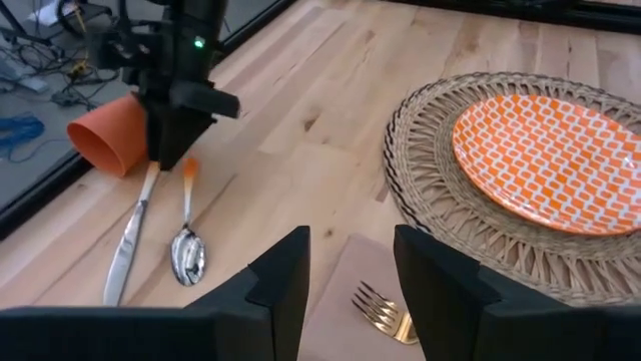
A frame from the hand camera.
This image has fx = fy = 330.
[request] Cropping slivers off the image's lower edge, which object is lost sooner, the orange cup @ (105, 135) or the knife @ (128, 236)?
[reply] The knife
[request] Which way should the gripper move sideways to back away from the orange cup @ (105, 135), right or left, from the camera's view?
[reply] Right
